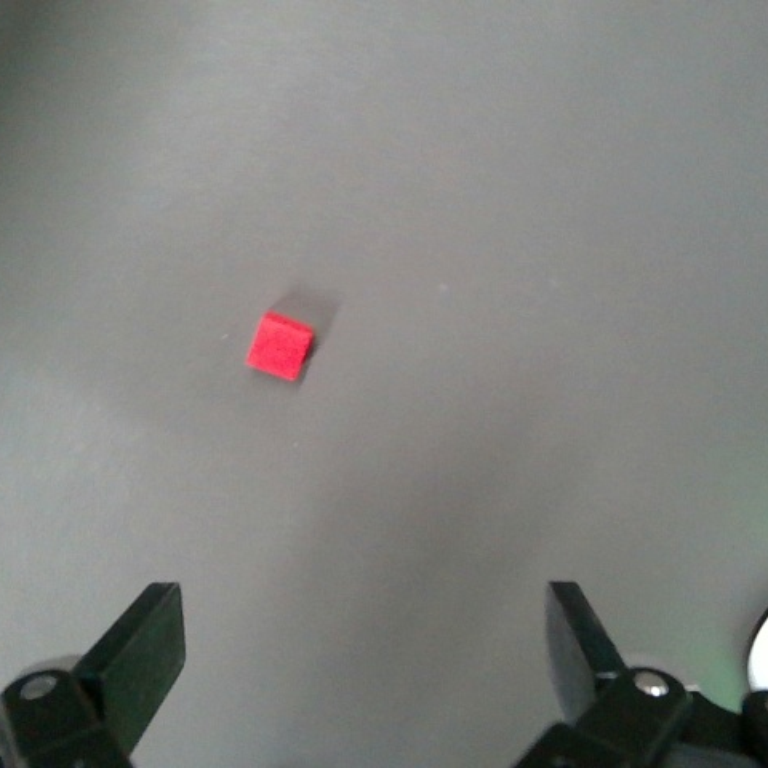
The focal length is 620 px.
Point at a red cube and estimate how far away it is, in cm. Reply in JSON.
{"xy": [284, 340], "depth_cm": 43.8}
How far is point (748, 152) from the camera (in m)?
0.466
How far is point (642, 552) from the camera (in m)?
0.531
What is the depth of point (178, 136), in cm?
42.0
